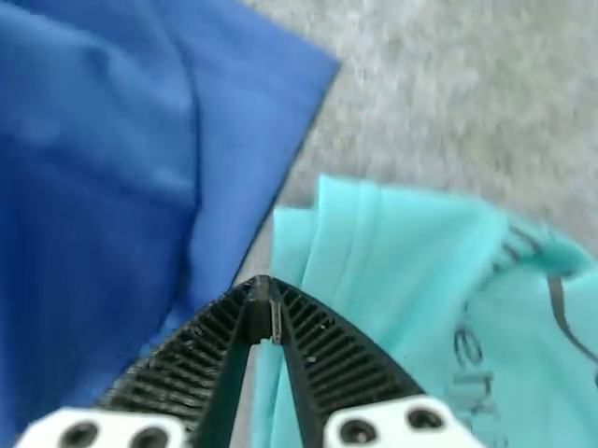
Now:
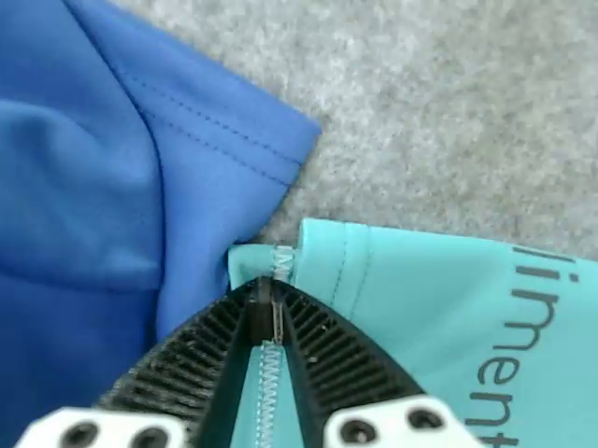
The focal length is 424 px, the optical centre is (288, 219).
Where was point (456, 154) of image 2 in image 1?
[454, 99]
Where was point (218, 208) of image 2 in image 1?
[246, 139]
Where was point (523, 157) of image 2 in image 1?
[513, 101]
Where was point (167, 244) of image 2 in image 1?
[201, 171]
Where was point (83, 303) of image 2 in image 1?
[132, 210]
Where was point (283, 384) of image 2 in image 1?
hidden
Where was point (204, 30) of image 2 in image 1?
out of view
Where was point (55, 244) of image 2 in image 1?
[112, 153]
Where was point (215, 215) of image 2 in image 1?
[243, 145]
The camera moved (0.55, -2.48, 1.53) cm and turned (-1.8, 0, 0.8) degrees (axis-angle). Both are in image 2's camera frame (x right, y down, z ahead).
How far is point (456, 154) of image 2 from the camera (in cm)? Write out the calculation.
Match in image 1: (454, 99)
Lens distortion: small
Without the rotation = (454, 99) rotated by (1.8, 0, -0.8) degrees = (454, 82)
Disparity in y = 82 - 154 = -72 px
Pixels from centre = 82 - 219 = -137 px
Depth = (focal length * move down - pixels from centre * move ahead) / disparity = (424 * (-2.48) - (-137) * 1.53) / (-72) = (-1051.52 - (-209.61)) / (-72) = -841.91 / (-72) = 11.7 cm
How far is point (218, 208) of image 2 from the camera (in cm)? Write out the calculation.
Match in image 1: (246, 139)
Lens distortion: small
Without the rotation = (246, 139) rotated by (1.8, 0, -0.8) degrees = (245, 126)
Disparity in y = 126 - 208 = -82 px
Pixels from centre = 126 - 219 = -93 px
Depth = (focal length * move down - pixels from centre * move ahead) / disparity = (424 * (-2.48) - (-93) * 1.53) / (-82) = (-1051.52 - (-142.29)) / (-82) = -909.23 / (-82) = 11.1 cm
